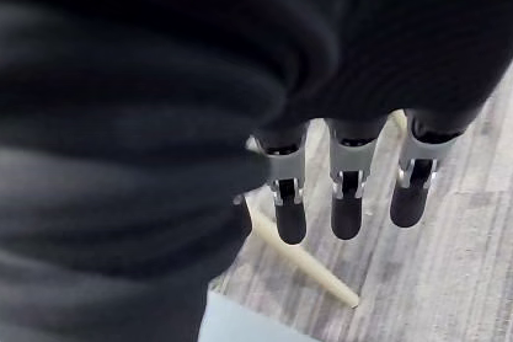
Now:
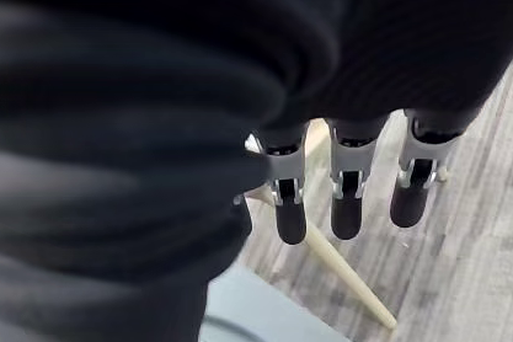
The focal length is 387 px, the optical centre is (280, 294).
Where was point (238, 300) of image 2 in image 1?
hidden
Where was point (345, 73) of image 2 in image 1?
on the gripper
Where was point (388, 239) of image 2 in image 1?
hidden
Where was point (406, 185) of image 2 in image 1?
on the gripper
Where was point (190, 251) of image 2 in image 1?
on the gripper
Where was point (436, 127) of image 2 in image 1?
on the gripper
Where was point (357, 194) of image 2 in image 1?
on the gripper
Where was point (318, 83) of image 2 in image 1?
on the gripper
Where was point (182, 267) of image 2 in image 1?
on the gripper
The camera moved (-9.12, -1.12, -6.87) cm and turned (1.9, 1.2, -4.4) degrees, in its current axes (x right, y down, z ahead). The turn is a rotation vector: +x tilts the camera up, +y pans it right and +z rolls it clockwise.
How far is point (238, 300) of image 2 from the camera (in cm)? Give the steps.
Same point in image 1: hidden, so can't triangulate
Depth ≈ 31.2 cm
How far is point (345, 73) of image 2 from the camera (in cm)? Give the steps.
Same point in image 1: it moves with the camera, so can't triangulate
Depth ≈ 6.9 cm
